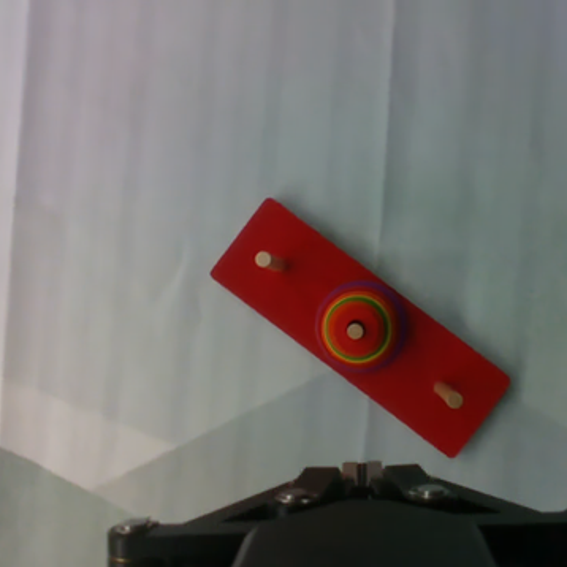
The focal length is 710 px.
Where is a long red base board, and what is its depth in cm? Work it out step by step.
Position in the image: (436, 358)
Edges: (240, 235), (483, 420)
Apparent size = √((483 - 240)² + (420 - 235)²) = 305 px
True size ≈ 17.8 cm
Distance = focal length × true size / apparent size = 710 × 17.8 / 305 = 41.4 cm
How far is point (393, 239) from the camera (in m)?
0.425
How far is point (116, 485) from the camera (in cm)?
42.3
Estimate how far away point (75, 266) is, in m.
0.425
